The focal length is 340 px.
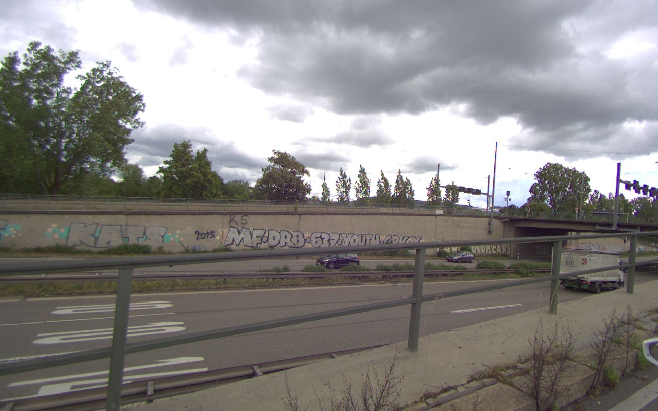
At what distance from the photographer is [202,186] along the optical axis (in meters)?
41.9

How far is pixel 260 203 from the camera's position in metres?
41.6

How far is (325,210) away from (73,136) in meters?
31.1

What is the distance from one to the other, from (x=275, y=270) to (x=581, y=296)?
2028 centimetres

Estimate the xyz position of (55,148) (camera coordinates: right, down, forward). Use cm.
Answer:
(-2797, -558, 3490)

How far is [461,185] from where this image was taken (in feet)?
256

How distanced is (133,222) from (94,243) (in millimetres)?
3163

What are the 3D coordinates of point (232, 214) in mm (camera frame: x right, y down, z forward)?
(-9481, 859, 33353)

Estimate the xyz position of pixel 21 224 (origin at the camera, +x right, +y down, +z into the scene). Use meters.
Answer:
(-23.03, 1.41, 25.52)

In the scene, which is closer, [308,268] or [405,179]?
[308,268]

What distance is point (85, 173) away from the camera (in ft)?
119

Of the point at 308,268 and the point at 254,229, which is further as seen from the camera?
the point at 254,229

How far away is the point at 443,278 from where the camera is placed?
85.6 feet

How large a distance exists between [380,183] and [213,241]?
3342 cm

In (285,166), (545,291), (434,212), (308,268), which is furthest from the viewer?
(434,212)

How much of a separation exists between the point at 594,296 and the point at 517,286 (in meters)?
4.64

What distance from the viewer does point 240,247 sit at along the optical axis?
33.6 metres

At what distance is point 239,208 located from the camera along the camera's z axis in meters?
33.8

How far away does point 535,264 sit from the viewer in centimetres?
3498

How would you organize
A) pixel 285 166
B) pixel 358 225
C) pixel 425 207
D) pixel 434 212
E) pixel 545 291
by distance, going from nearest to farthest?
pixel 545 291, pixel 358 225, pixel 285 166, pixel 434 212, pixel 425 207

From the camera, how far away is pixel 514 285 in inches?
1000

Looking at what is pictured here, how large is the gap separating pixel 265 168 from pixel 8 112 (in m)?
25.4

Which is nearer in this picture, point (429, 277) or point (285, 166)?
point (429, 277)
